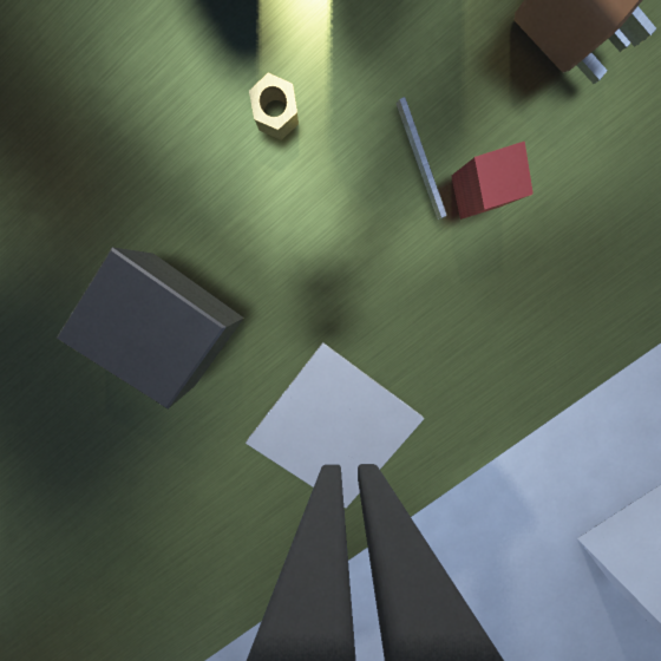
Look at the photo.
Query: Tell me the distance from the viewpoint to the nut at (268, 95). In cm, please.
Result: 17.1 centimetres
Query: Tell me the distance from the viewpoint to the charger at (582, 30). In cm, please.
Result: 15.4 centimetres
Query: Tell me the distance from the viewpoint to pixel (99, 158). In cm, please.
Result: 18.1 centimetres
Query: Tell me the distance from the viewpoint to the block at (149, 325). In cm, please.
Result: 16.0 centimetres
Query: Tell me the distance from the viewpoint to the cube at (492, 181). In cm, please.
Result: 16.3 centimetres
